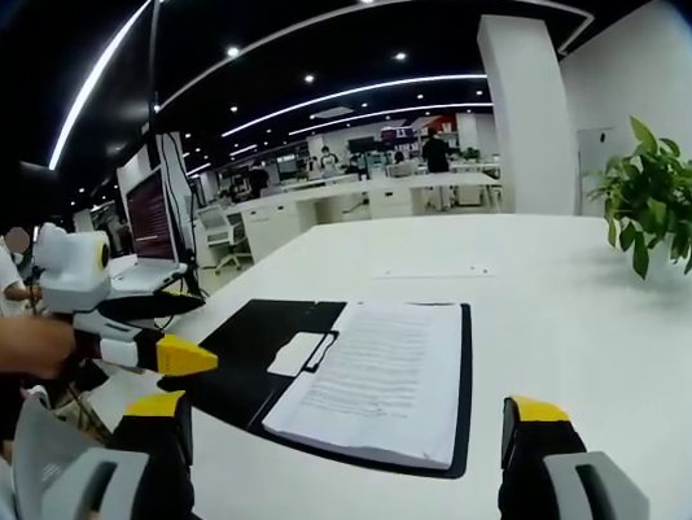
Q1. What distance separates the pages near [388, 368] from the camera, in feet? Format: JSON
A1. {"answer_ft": 1.1}

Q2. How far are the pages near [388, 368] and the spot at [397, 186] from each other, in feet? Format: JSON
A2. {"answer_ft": 7.4}

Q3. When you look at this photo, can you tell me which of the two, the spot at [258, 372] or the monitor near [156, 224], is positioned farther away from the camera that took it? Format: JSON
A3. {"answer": "monitor near [156, 224]"}

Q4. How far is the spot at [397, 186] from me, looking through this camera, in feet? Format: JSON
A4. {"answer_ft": 7.8}

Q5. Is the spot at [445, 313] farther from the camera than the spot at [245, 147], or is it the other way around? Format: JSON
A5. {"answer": "spot at [245, 147]"}

